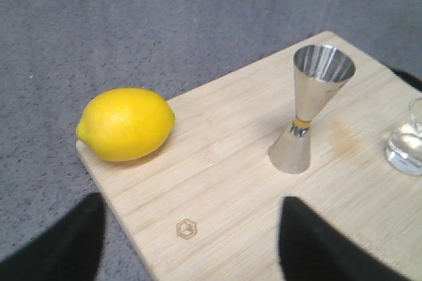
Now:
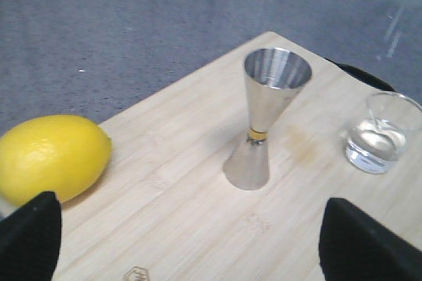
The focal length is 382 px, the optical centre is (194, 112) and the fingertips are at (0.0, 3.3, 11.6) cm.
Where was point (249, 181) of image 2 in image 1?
[290, 165]
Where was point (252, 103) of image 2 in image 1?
[298, 93]
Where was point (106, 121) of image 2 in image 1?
[170, 100]
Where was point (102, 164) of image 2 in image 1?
[166, 134]
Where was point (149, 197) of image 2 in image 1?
[202, 167]
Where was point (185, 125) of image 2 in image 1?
[238, 110]
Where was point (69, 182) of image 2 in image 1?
[140, 143]
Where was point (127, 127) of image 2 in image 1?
[187, 107]
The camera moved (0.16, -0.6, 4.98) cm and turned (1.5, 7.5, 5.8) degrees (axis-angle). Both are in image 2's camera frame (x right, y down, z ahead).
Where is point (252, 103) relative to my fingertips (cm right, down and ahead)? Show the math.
Match in image 1: (298, 93)
Lens distortion: small
With the camera's turn undone = (298, 93) rotated by (-1.5, -7.5, -5.8) degrees = (244, 96)
Parallax in x = 244 - 252 = -8 px, too small to triangulate
Depth by eye ≈ 26.2 cm
Right of the camera = (x - centre x) × depth / focal length = (252 - 194) × 26.2 / 382 = 4.0 cm
Down from the camera = (y - centre y) × depth / focal length = (103 - 112) × 26.2 / 382 = -0.6 cm
Offset = (right, down, depth) - fingertips = (4.0, -0.6, 26.2) - (0.0, 3.3, 11.6) = (4.0, -3.9, 14.6) cm
If I closed now, would that point be between the fingertips? no
